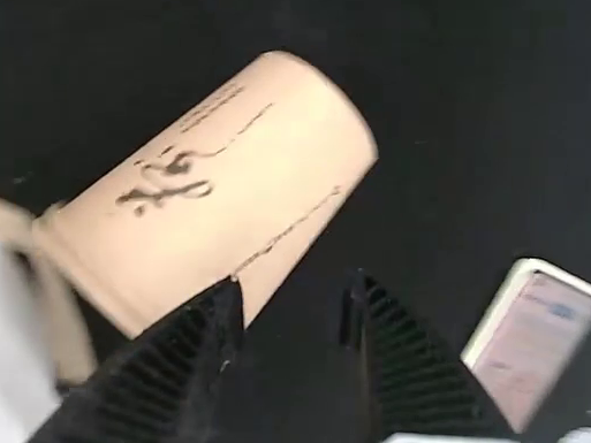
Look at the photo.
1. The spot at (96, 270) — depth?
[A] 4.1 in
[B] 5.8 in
[B]
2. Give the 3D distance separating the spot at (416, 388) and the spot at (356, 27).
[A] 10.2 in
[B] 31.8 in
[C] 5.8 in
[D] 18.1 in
[C]
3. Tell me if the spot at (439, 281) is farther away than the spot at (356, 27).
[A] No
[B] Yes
[B]
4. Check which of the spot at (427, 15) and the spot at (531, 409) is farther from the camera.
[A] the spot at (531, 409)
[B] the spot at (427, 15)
[A]
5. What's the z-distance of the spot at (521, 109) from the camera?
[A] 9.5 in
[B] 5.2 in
[A]
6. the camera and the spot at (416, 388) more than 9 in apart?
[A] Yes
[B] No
[B]
